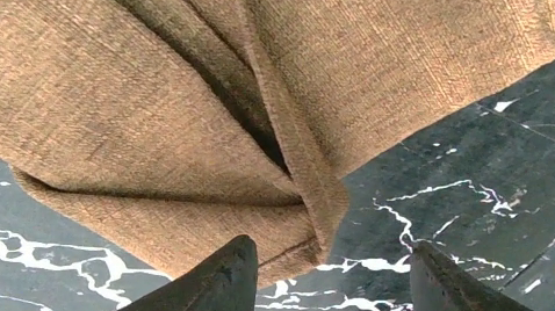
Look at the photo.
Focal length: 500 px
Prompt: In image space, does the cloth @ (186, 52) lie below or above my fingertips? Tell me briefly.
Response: In the shot, the cloth @ (186, 52) is above the fingertips.

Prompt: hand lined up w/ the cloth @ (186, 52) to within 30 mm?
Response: Nope.

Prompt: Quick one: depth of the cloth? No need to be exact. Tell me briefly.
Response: Estimated at 133 mm.

